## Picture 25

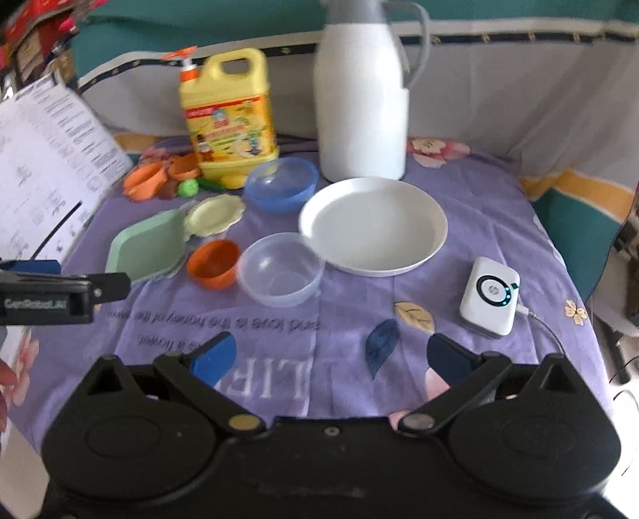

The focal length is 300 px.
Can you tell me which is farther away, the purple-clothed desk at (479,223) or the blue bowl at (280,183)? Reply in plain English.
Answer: Of the purple-clothed desk at (479,223) and the blue bowl at (280,183), the one sitting further away is the blue bowl.
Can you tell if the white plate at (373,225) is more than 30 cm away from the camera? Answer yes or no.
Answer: Yes.
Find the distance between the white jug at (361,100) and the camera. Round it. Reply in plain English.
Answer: The camera sees the white jug at (361,100) at a depth of 36 cm.
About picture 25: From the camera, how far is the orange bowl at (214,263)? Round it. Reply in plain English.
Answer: The z-distance from the camera to the orange bowl at (214,263) is 35 cm.
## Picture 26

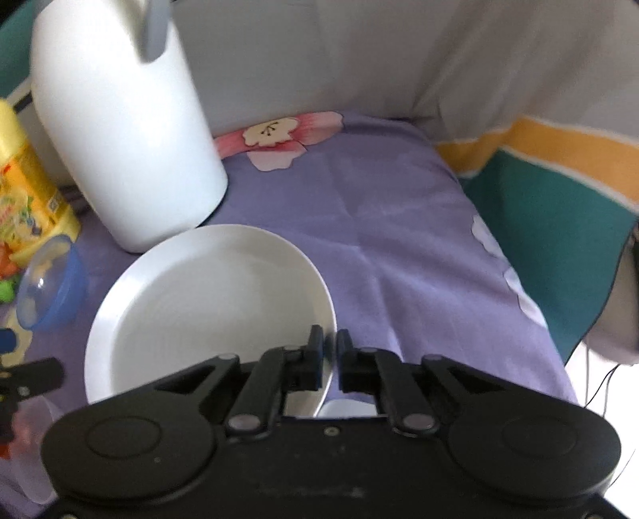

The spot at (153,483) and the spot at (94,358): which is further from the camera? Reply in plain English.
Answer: Of the spot at (153,483) and the spot at (94,358), the more distant from the viewpoint is the spot at (94,358).
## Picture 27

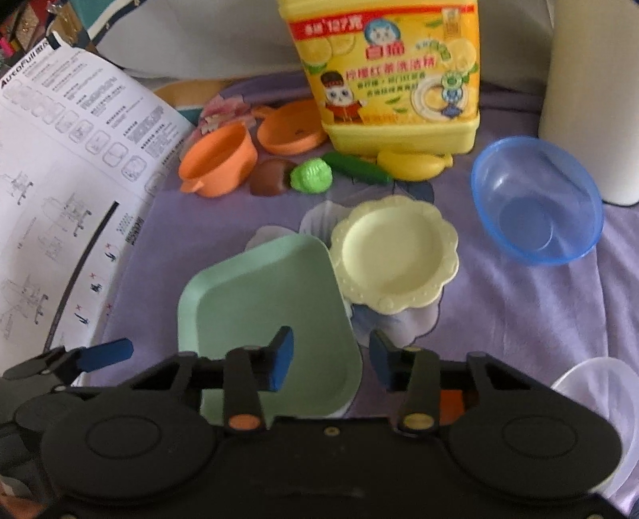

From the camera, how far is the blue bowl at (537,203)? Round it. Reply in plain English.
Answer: In this image, the depth of the blue bowl at (537,203) is roughly 20 cm.
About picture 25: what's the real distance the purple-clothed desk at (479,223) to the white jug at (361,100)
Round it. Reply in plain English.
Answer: Taking depth into account, the purple-clothed desk at (479,223) and the white jug at (361,100) are 24 cm apart.
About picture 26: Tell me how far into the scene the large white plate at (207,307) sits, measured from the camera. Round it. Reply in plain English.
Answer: The z-distance from the camera to the large white plate at (207,307) is 18 cm.
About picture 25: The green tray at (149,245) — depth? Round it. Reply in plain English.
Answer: The camera depth at the green tray at (149,245) is 40 cm.
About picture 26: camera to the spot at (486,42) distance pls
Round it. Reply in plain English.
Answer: The distance from the camera to the spot at (486,42) is 23 cm.
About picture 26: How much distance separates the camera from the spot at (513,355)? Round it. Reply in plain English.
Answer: The distance from the camera to the spot at (513,355) is 16 cm.
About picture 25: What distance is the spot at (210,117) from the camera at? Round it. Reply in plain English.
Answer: The spot at (210,117) appears at a camera distance of 41 cm.
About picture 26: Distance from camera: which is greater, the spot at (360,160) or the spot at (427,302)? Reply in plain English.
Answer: Between the spot at (360,160) and the spot at (427,302), the greater distance from the camera belongs to the spot at (360,160).
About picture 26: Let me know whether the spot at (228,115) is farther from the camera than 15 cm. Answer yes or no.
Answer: Yes.
